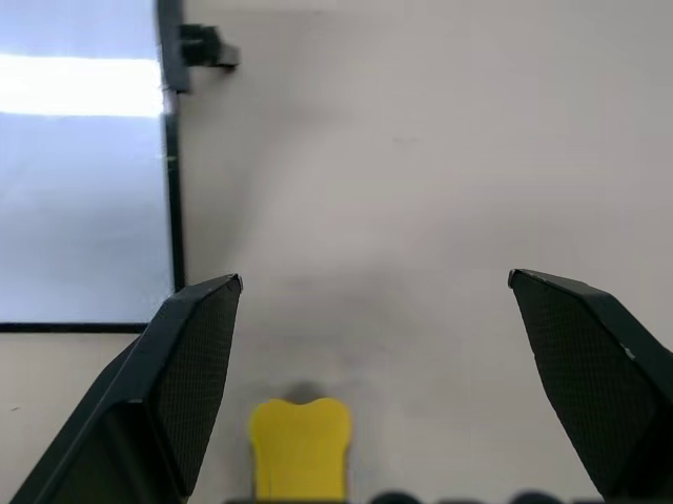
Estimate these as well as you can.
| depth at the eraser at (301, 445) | 14.6 centimetres |
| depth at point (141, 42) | 14.1 centimetres |
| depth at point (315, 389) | 17.1 centimetres |
